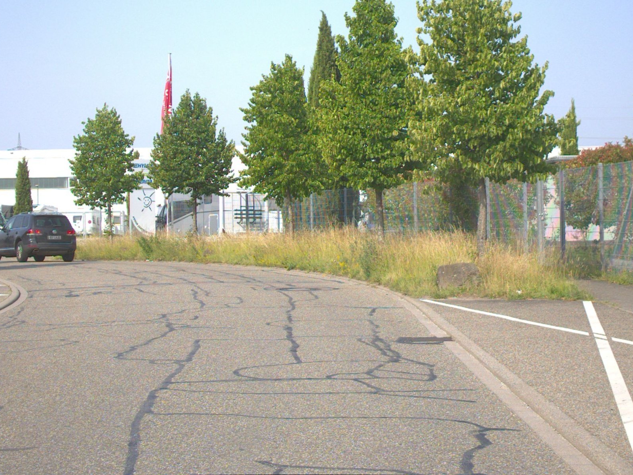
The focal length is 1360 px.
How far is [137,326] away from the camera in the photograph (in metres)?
17.5

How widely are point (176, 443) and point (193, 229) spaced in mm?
38672

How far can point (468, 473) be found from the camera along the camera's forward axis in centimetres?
800

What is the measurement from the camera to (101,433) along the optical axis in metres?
9.20

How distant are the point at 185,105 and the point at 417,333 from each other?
38442 millimetres

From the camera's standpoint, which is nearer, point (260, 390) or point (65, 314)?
point (260, 390)

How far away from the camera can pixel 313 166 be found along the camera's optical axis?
3758 cm

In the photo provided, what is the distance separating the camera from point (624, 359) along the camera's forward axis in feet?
42.4

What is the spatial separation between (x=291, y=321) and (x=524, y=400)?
746 cm

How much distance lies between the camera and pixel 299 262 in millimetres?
34716

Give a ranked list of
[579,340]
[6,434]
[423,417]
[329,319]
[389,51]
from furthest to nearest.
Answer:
[389,51] → [329,319] → [579,340] → [423,417] → [6,434]

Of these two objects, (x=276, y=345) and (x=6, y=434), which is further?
(x=276, y=345)

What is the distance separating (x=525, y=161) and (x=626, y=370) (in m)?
10.8

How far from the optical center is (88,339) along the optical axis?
15.9m

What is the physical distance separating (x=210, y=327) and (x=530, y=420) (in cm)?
783

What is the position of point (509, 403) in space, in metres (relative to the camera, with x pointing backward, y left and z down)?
(-10.76, -1.53, 1.31)

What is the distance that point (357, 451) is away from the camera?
28.8 ft

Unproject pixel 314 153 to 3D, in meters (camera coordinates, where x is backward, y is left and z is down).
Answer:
(-37.89, 0.05, -2.34)

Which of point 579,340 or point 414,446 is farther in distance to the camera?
point 579,340

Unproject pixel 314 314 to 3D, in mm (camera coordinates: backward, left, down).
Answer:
(-19242, 24, 1093)

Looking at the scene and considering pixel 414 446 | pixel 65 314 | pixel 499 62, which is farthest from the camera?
pixel 499 62

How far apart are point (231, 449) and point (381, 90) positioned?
21.6 metres

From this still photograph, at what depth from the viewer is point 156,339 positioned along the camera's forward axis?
617 inches
